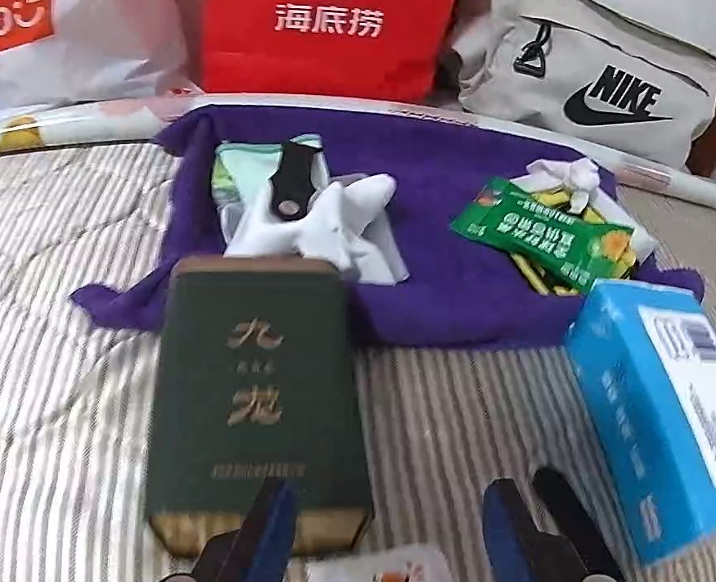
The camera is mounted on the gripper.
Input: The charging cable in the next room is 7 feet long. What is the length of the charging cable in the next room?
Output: 7 feet
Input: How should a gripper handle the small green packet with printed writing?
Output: Pinch it gently by an edge so the wrapper doesn't tear or get crushed.
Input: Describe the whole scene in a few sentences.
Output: A purple cloth lies on a striped, quilted surface with white items, a green packet and other small things on top. A dark green box and a blue box sit in front of it. Behind it are a white plastic bag, a red bag with Chinese writing and a pale Nike bag.
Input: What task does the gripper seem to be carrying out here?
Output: Picking up or sorting household items
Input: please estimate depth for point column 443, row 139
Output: 417 millimeters, roughly.
